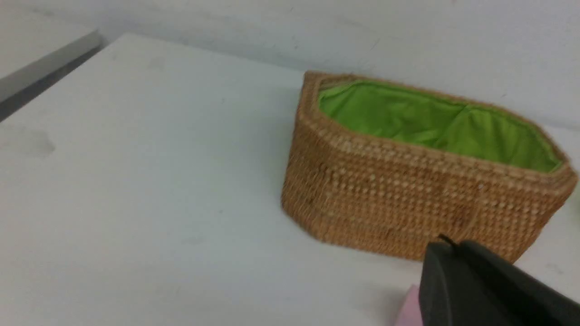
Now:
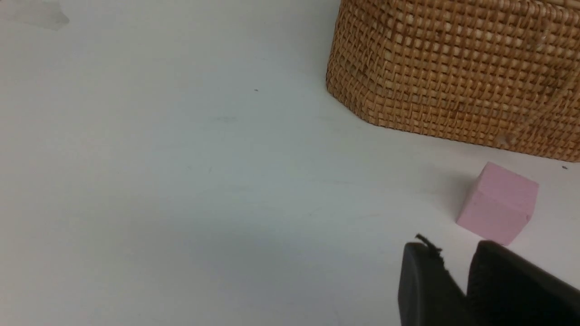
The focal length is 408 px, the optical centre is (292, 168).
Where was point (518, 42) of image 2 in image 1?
[428, 190]
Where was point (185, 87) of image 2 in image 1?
[160, 212]
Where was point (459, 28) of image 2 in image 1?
[381, 179]
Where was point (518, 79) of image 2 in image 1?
[433, 214]
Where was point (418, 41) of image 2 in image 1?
[350, 186]
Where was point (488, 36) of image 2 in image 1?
[404, 185]
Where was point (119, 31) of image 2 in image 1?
[104, 156]
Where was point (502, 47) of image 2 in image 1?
[416, 192]
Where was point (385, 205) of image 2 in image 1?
[326, 325]
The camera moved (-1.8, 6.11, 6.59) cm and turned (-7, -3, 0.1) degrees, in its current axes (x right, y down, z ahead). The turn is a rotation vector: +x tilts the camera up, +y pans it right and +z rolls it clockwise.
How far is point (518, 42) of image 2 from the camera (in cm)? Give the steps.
In image 1: (428, 190)
Lens distortion: small
With the camera's turn undone = (428, 190) rotated by (7, 3, -0.1) degrees = (452, 140)
Disparity in y = 140 − 42 = 98 px
Pixels from centre = 140 − 168 = -28 px
Depth = (focal length × move down − pixels from centre × move ahead) ÷ disparity = (408 × 6.11 − (-28) × 6.59) ÷ 98 = (2492.88 − (-184.52)) ÷ 98 = 2677.4 ÷ 98 = 27.3 cm
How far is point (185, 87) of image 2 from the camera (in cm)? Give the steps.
In image 1: (160, 212)
Lens distortion: small
With the camera's turn undone = (160, 212) rotated by (7, 3, -0.1) degrees = (184, 162)
Disparity in y = 162 − 87 = 75 px
Pixels from centre = 162 − 168 = -6 px
Depth = (focal length × move down − pixels from centre × move ahead) ÷ disparity = (408 × 6.11 − (-6) × 6.59) ÷ 75 = (2492.88 − (-39.54)) ÷ 75 = 2532.42 ÷ 75 = 33.8 cm
